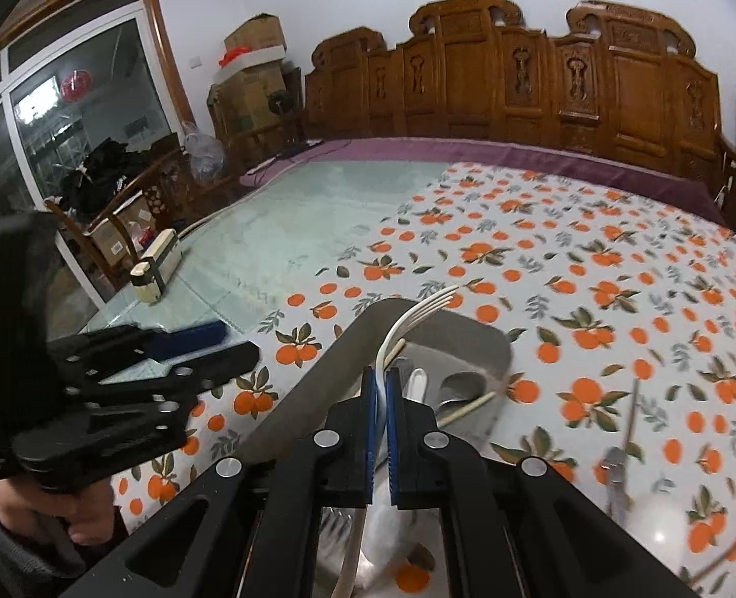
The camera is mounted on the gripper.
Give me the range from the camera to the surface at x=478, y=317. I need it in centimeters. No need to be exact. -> Somewhere near 29 centimeters.
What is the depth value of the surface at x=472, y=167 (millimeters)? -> The surface at x=472, y=167 sits about 574 millimeters away.
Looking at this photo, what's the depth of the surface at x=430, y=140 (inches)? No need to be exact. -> Looks like 47 inches.
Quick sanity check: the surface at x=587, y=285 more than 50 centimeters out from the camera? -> No
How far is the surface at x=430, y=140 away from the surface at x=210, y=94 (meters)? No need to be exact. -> 1.43 meters
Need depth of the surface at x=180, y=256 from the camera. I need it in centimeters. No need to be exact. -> Looks like 60 centimeters.
